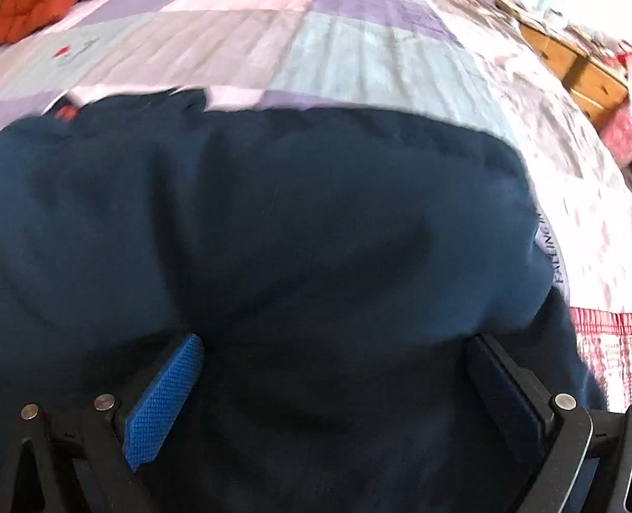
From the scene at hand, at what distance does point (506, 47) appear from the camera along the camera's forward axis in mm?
564

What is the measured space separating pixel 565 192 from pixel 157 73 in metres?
0.557

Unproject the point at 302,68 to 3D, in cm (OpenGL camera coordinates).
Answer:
(-2.1, 23.5, -34.7)

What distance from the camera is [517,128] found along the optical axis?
353mm

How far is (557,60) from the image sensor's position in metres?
0.900

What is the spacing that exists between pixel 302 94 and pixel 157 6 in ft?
1.808

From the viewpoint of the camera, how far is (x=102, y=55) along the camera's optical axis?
0.365 meters

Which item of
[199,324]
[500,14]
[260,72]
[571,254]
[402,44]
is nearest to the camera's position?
[199,324]

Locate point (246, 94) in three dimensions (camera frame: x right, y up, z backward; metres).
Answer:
(-0.079, 0.176, -0.308)

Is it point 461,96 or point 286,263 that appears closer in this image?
point 286,263

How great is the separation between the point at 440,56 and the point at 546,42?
1.032 m

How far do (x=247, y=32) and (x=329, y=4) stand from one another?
0.244 m

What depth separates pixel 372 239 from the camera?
5.04 inches

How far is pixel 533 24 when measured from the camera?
2.586ft

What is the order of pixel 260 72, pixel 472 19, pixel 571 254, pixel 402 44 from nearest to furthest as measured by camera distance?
pixel 571 254 → pixel 260 72 → pixel 402 44 → pixel 472 19

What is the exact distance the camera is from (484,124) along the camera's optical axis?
33.6 centimetres

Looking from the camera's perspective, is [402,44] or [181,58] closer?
[181,58]

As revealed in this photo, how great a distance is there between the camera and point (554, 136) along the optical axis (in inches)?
14.75

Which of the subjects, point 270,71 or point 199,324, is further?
point 270,71

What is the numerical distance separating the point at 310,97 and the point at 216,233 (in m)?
0.245

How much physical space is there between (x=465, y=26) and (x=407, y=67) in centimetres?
43.4

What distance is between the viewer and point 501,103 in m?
0.381

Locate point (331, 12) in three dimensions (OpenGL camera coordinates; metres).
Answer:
(0.021, 0.472, -0.479)
